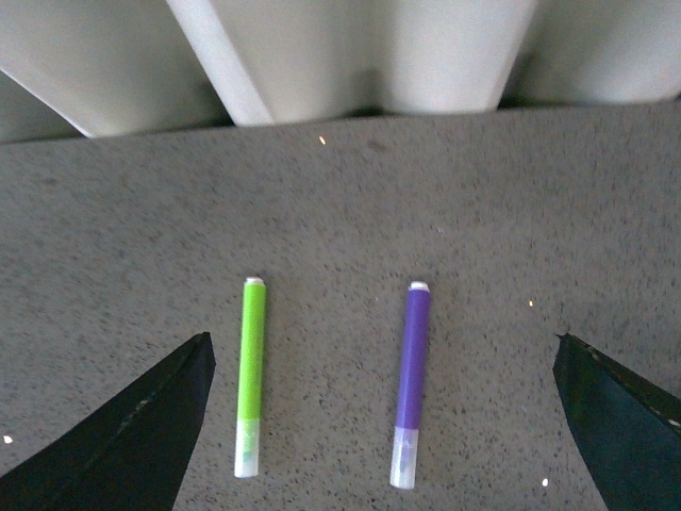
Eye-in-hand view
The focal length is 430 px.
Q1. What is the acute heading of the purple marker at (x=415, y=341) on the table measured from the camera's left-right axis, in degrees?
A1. 82 degrees

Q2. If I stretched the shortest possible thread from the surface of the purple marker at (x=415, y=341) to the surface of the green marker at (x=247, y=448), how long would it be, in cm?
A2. 8 cm

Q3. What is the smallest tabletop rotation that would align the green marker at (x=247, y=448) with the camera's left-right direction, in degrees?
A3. 90 degrees

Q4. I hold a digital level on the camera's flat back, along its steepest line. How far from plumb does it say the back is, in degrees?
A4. 71 degrees

